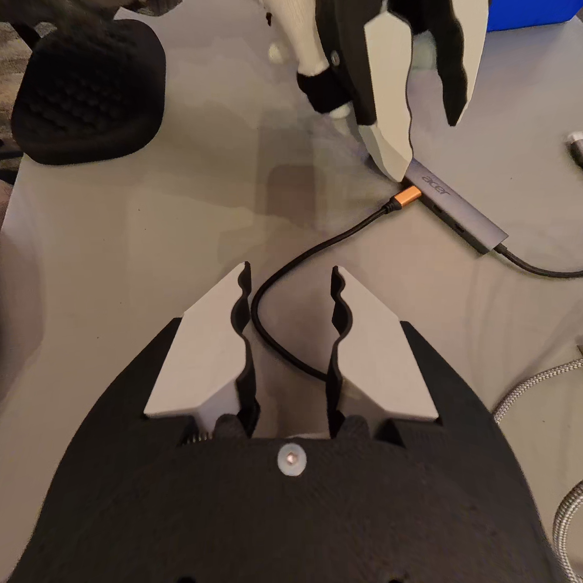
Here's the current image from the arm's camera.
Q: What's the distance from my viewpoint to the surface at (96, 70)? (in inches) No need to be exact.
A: Roughly 9 in from the viewpoint.
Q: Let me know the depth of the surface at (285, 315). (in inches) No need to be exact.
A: Estimated at 7 in.
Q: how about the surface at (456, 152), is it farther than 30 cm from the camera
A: no
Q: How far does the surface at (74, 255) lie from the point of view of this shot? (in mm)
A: 187 mm or so.
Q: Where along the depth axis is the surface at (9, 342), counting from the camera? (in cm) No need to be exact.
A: I'd say 17 cm.
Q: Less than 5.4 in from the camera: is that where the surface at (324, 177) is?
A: no
